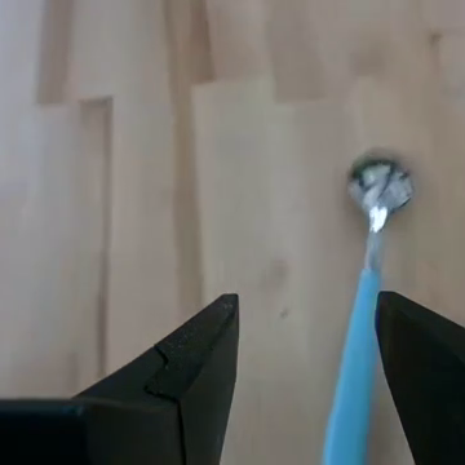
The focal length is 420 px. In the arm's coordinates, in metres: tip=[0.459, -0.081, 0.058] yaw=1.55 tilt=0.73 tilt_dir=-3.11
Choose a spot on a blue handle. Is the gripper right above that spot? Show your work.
Blue handle: pixel (350, 375)
Spot straight below the gripper: (304, 344)
Gap right in the image: about 0.018 m
Gap up in the image: about -0.012 m
Image right, in the arm's axes = (cos(yaw), sin(yaw)) = (cos(1.55), sin(1.55)) = (0.021, 1.000)
Image up, in the arm's axes = (-sin(yaw), cos(yaw)) = (-1.000, 0.021)
Move = gap right * image right + gap up * image up = 0.018 * (0.021, 1.000) + (-0.012) * (-1.000, 0.021) = (0.012, 0.018) m
New position = tip + move = (0.459, -0.081) + (0.012, 0.018) = (0.471, -0.063) m
Length of the move = sqrt(0.012^2 + 0.018^2) = 0.022 m
Lined up (within 0.02 m)? 0.022 >= 0.02, so no
